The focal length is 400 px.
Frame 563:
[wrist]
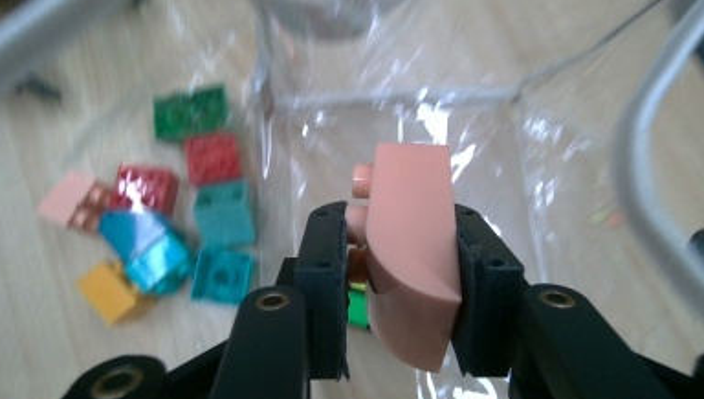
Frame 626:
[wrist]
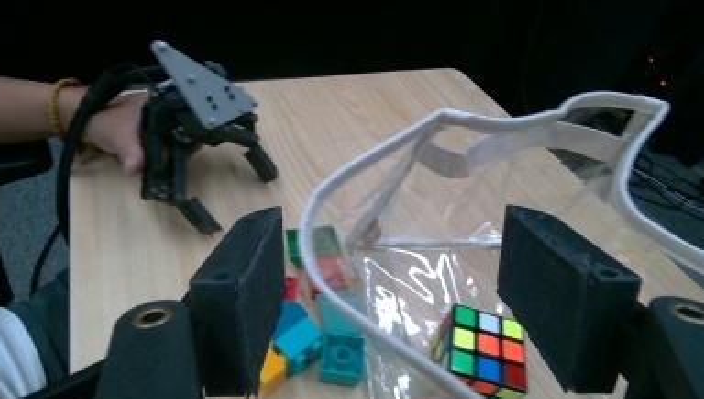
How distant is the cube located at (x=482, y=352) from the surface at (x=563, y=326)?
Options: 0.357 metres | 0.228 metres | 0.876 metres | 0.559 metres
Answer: 0.228 metres
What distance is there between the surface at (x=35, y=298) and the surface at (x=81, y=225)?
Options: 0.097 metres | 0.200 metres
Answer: 0.097 metres
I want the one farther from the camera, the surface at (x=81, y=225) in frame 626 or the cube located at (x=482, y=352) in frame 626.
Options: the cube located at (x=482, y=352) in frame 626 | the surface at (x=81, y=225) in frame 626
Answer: the surface at (x=81, y=225) in frame 626
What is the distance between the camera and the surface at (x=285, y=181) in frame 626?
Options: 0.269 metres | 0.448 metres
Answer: 0.448 metres
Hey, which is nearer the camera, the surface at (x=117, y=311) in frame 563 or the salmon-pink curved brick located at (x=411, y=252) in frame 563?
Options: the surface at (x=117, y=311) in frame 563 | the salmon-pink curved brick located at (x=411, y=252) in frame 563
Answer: the salmon-pink curved brick located at (x=411, y=252) in frame 563
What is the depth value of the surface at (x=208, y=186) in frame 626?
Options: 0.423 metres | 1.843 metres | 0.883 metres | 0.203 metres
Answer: 0.423 metres
